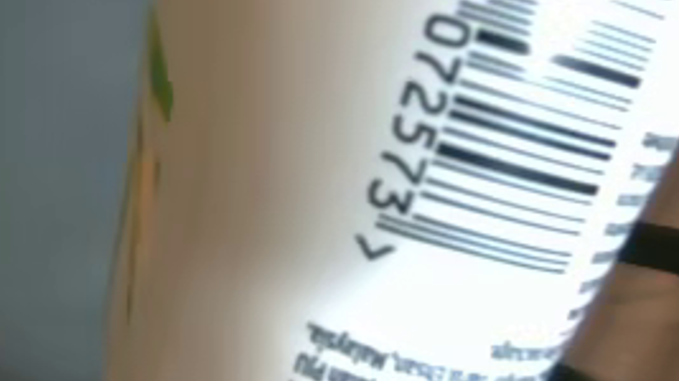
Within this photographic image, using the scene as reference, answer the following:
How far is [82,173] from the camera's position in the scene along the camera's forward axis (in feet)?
0.990

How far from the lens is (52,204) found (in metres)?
0.299

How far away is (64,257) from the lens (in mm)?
302

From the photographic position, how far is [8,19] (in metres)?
0.290

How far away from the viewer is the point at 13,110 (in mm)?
293

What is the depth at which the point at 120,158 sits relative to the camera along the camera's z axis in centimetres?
30.6

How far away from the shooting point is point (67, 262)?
30.2 centimetres
